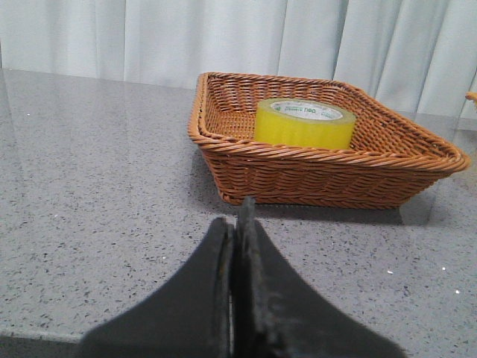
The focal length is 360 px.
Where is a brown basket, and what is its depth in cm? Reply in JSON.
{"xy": [321, 160], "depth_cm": 28.1}
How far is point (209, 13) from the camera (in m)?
0.715
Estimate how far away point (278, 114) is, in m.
0.384
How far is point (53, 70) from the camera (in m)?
0.762
